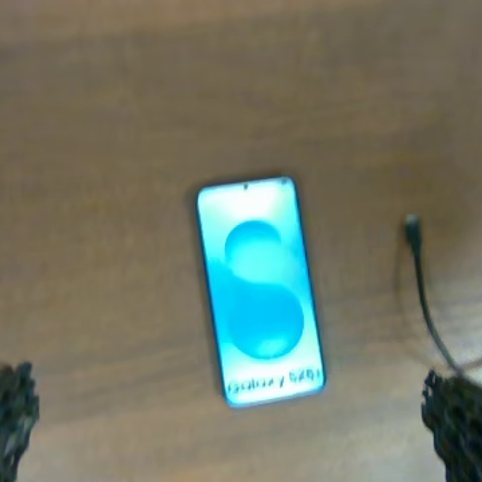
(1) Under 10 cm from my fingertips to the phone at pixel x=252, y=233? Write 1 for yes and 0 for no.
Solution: 0
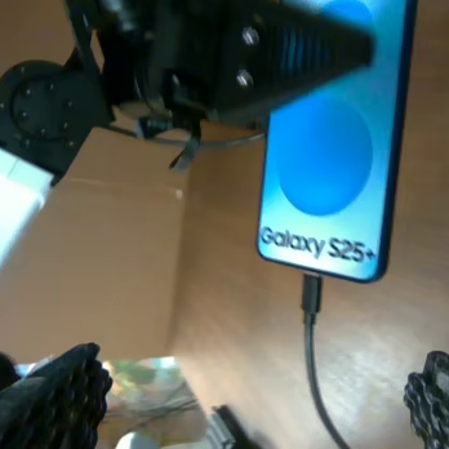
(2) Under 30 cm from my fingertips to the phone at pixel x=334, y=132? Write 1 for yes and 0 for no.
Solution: 1
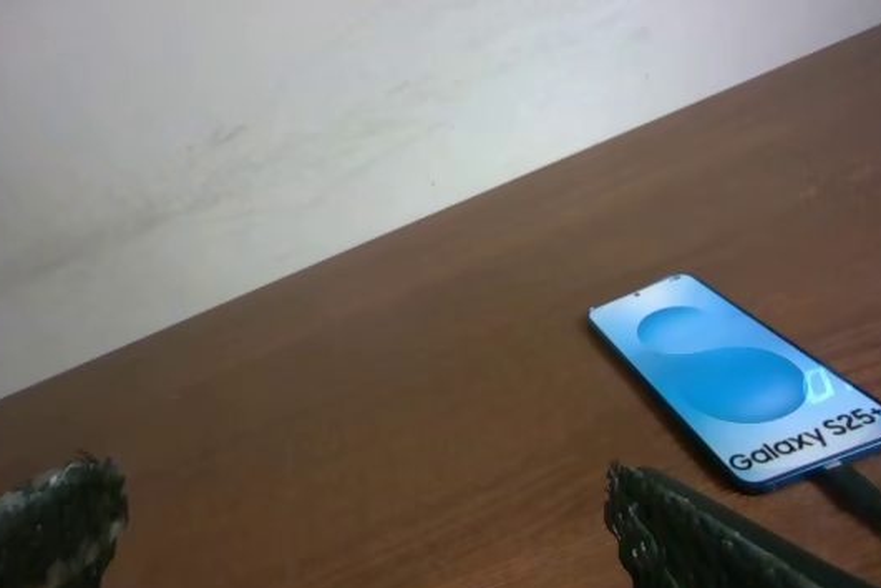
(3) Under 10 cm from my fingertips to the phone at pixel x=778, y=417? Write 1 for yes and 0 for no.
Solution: 0
